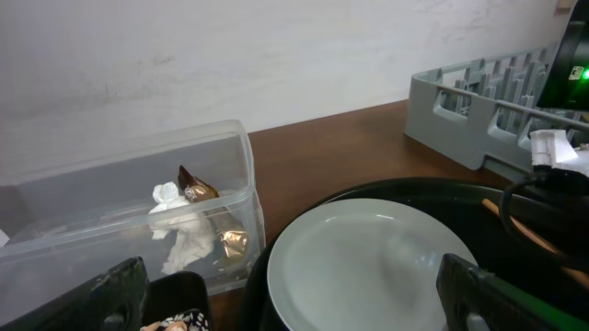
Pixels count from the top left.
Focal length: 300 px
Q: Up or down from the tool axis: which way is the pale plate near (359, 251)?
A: Down.
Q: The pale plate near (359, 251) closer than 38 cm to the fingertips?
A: Yep.
